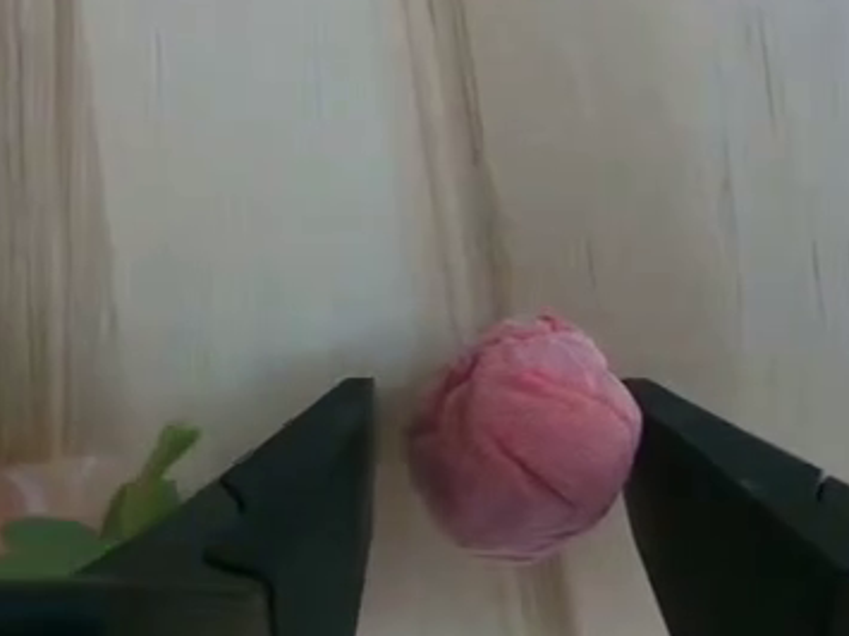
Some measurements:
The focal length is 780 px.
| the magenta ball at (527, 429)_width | 3 centimetres |
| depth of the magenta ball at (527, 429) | 9 centimetres |
